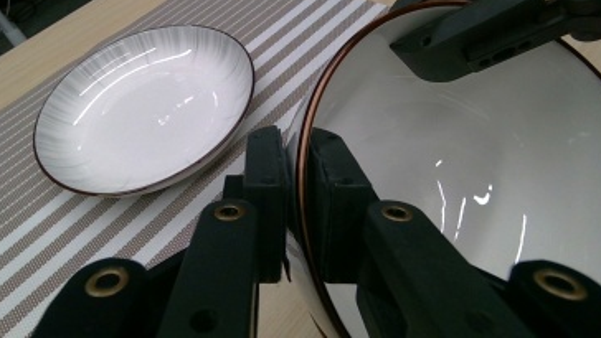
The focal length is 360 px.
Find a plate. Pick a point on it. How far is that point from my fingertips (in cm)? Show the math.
Where the fingertips would meet: at (291, 163), depth ≈ 11.4 cm
Plate: at (146, 107), depth ≈ 31.3 cm
Ahead = object depth − fingertip depth = 31.3 − 11.4 = 19.9 cm
Right of the fingertips ≈ -10.9 cm
Down from the fingertips ≈ -3.6 cm
Straight-line distance = √(ahead² + right² + down²) = √(19.9² + (-10.9)² + (-3.6)²) = 23.0 cm
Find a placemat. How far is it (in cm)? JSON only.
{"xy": [9, 233], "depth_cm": 26.5}
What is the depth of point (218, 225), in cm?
6.4
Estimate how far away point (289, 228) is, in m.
0.079
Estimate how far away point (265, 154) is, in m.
0.089
